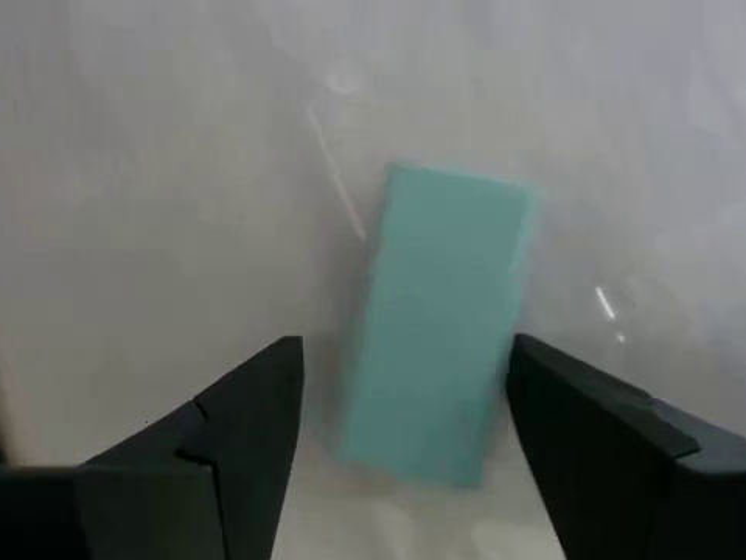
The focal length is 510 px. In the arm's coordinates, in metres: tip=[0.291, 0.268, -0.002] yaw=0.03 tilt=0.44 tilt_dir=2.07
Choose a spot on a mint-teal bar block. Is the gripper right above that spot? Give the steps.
Mint-teal bar block: pixel (434, 313)
Spot straight below the gripper: (418, 366)
Error right in the picture ≈ 0.004 m
Error up in the picture ≈ 0.011 m
Picture right, in the arm's axes = (cos(yaw), sin(yaw)) = (cos(0.03), sin(0.03)) = (1.000, 0.030)
Picture up, in the arm's axes = (-sin(yaw), cos(yaw)) = (-0.030, 1.000)
Move = error right × picture right + error up × picture up = 0.004 × (1.000, 0.030) + 0.011 × (-0.030, 1.000) = (0.004, 0.011) m
New position = tip + move = (0.291, 0.268) + (0.004, 0.011) = (0.295, 0.279) m
Distance to move = √(0.004² + 0.011²) = 0.012 m
Lined up (within 0.02 m)? 0.012 < 0.02, so yes
